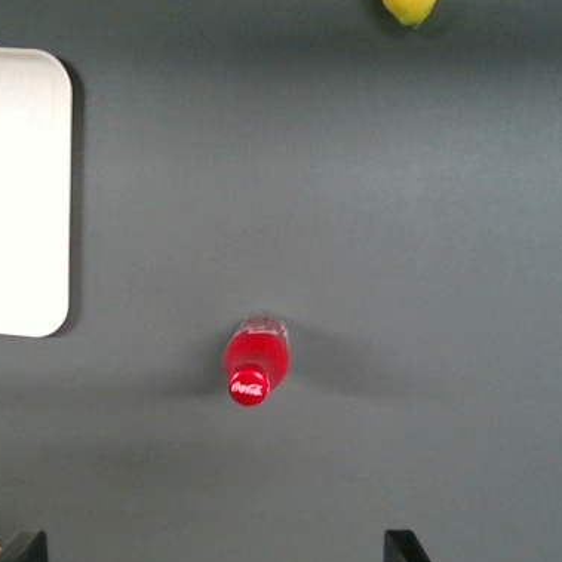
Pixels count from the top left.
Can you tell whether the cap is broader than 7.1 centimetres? no
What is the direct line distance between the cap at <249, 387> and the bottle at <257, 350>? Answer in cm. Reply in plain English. roughly 4.9 centimetres
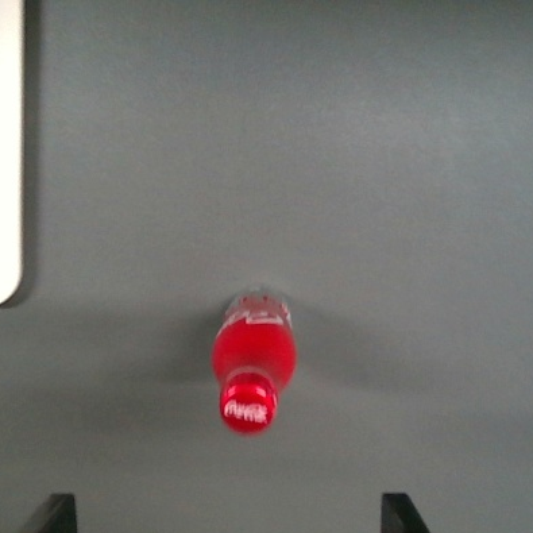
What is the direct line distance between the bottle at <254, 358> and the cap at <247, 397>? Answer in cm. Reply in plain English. roughly 3.8 centimetres
